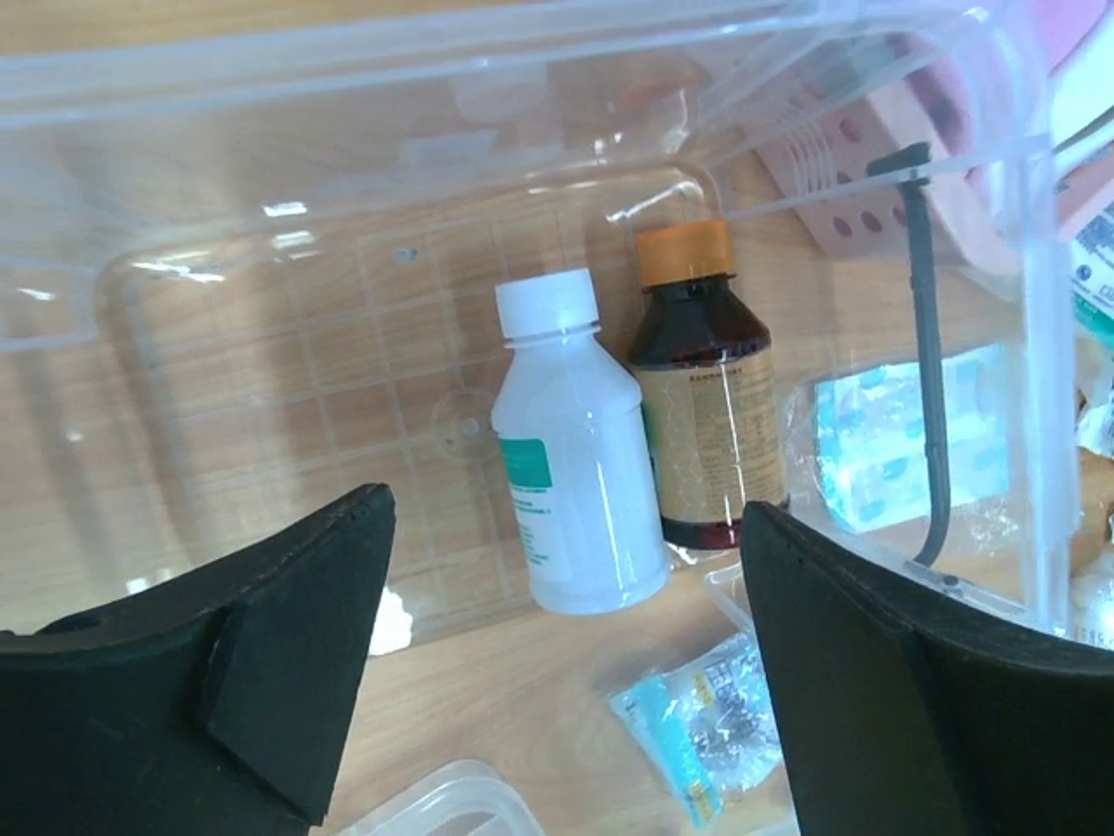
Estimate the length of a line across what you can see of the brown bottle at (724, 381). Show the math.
True size ~ 4.0 cm
Edge pixels: (644, 398), (772, 372)
Apparent size = sqrt((772 - 644)**2 + (398 - 372)**2) = 131 px
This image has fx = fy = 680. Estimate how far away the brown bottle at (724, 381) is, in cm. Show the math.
Depth = focal length * true size / apparent size = 680 * 4.0 / 131 = 20.8 cm
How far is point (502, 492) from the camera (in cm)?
23.6
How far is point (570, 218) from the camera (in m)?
0.226
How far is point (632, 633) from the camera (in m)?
0.257
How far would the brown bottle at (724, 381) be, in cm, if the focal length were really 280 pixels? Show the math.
Depth = focal length * true size / apparent size = 280 * 4.0 / 131 = 8.5 cm
